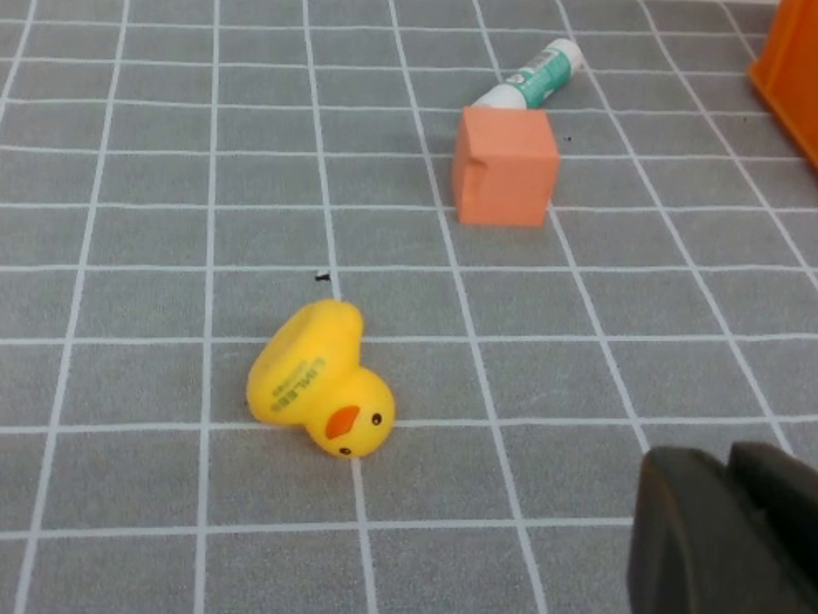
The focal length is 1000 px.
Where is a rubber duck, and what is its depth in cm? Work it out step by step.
Position in the image: (318, 379)
Endpoints: (266, 344), (395, 405)
Span in the image = √((395 - 266)² + (405 - 344)²) = 143 px
Actual span ≈ 4.5 cm
Distance from the camera = focal length × actual span / span in the image = 1000 × 4.5 / 143 = 31.5 cm
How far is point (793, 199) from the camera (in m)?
0.43
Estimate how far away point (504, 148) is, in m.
0.39
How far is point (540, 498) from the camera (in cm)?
30.4
